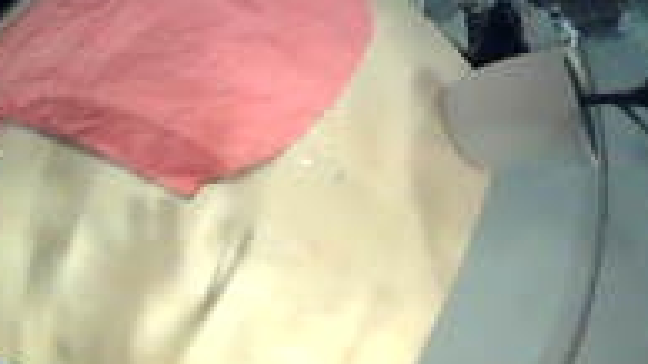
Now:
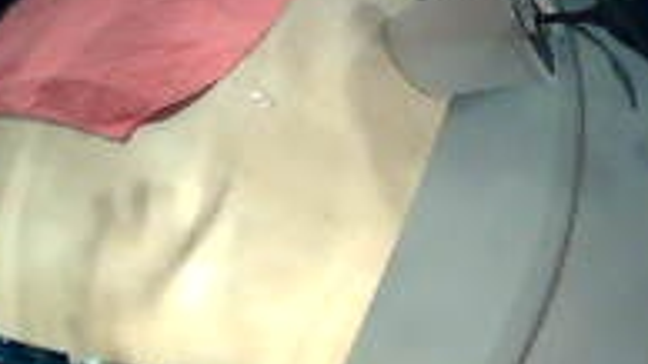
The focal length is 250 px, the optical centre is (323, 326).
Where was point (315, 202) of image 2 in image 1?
[371, 274]
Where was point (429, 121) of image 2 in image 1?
[475, 196]
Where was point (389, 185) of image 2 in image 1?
[436, 256]
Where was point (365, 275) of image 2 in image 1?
[409, 343]
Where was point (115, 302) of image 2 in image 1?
[163, 363]
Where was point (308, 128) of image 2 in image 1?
[370, 200]
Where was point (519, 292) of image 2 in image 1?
[542, 350]
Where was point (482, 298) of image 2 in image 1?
[506, 356]
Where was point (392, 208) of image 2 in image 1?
[437, 279]
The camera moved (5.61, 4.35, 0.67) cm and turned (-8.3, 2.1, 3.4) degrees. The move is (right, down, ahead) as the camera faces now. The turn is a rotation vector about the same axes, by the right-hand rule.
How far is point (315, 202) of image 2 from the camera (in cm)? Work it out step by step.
Same point in image 1: (371, 274)
Lens distortion: too large to triangulate
Depth ≈ 30.3 cm
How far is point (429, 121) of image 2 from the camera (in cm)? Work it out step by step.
Same point in image 1: (475, 196)
Lens distortion: too large to triangulate
Depth ≈ 32.9 cm
